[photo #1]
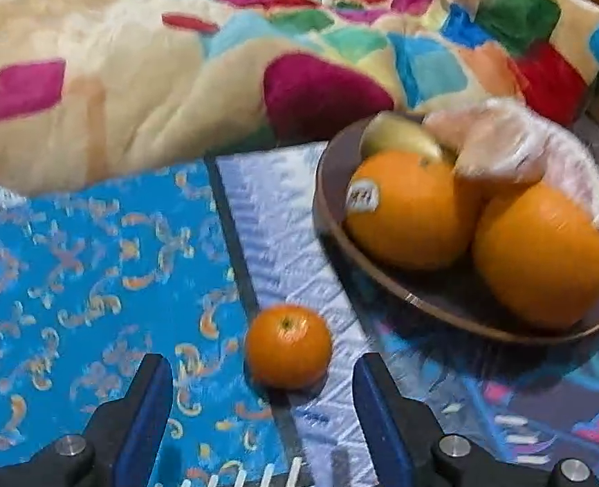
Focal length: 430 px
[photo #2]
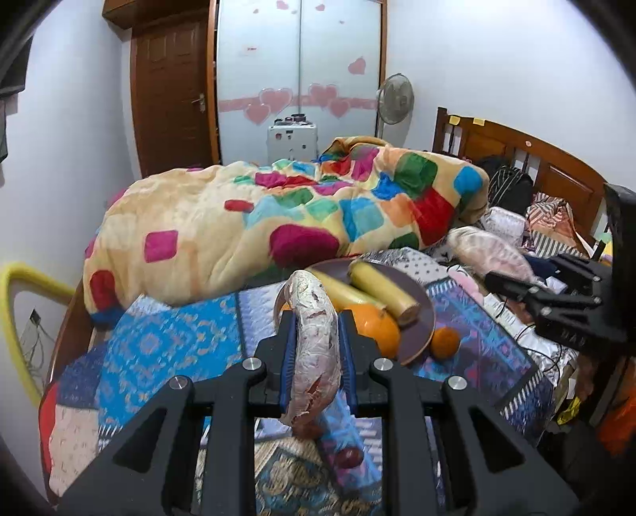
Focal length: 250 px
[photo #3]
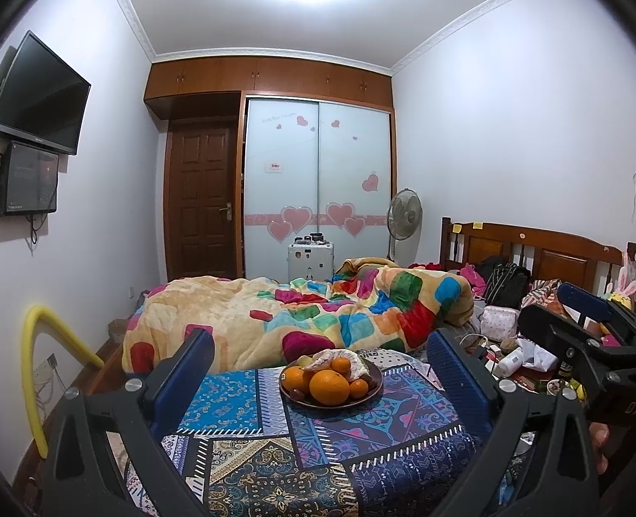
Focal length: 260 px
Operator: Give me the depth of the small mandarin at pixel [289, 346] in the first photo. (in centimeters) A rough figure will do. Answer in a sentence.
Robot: In camera coordinates, the small mandarin at pixel [289, 346] in the first photo has a depth of 15 cm.
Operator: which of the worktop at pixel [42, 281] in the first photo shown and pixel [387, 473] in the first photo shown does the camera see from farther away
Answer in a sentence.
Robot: Out of the worktop at pixel [42, 281] in the first photo shown and pixel [387, 473] in the first photo shown, the one further from the camera is the worktop at pixel [42, 281] in the first photo shown.
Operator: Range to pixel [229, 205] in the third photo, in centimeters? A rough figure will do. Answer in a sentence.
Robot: The depth of pixel [229, 205] in the third photo is 270 cm.
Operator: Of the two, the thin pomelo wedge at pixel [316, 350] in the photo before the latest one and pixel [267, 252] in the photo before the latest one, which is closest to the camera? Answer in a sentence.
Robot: Looking at the thin pomelo wedge at pixel [316, 350] in the photo before the latest one and pixel [267, 252] in the photo before the latest one, what sits nearer the lens is the thin pomelo wedge at pixel [316, 350] in the photo before the latest one.
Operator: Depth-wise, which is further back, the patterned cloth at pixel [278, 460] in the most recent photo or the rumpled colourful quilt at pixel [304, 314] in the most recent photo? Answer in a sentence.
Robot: Measured from the camera, the farther of the patterned cloth at pixel [278, 460] in the most recent photo and the rumpled colourful quilt at pixel [304, 314] in the most recent photo is the rumpled colourful quilt.
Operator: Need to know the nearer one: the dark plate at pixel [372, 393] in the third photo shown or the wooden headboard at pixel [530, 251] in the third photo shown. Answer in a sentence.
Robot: For the dark plate at pixel [372, 393] in the third photo shown versus the wooden headboard at pixel [530, 251] in the third photo shown, closer to the camera is the dark plate.
